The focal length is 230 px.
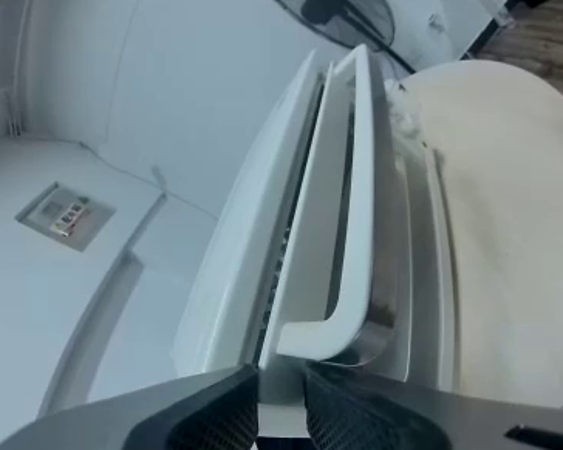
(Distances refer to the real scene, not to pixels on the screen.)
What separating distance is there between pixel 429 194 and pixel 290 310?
0.302 m

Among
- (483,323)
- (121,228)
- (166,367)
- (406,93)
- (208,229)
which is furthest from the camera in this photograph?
(208,229)

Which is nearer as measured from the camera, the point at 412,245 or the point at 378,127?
the point at 378,127

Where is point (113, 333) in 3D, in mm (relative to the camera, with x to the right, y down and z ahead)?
(-968, 605, 1081)

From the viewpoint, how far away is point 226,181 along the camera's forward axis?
189.0 cm

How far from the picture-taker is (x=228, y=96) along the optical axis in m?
1.517

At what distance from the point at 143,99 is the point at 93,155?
72.3 centimetres

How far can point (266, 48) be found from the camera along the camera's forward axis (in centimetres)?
133.3

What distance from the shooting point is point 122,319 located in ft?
3.811

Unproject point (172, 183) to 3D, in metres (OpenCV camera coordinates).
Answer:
(-0.925, -0.369, 1.886)

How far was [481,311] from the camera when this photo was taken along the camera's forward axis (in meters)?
0.215

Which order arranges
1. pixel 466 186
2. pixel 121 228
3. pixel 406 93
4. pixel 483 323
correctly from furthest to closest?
1. pixel 121 228
2. pixel 406 93
3. pixel 466 186
4. pixel 483 323

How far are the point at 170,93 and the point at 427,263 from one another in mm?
1849

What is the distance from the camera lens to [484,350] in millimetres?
190

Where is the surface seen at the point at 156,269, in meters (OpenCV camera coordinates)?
(-0.860, 0.299, 1.477)

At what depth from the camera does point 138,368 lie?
103.1 cm

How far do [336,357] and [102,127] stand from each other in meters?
2.269

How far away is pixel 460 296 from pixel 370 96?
0.866 feet

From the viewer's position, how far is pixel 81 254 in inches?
45.69

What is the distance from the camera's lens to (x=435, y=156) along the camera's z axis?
1.260 ft

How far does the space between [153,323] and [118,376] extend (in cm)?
37.6

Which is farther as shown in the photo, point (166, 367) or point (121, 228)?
point (121, 228)

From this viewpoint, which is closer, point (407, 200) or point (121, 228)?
point (407, 200)
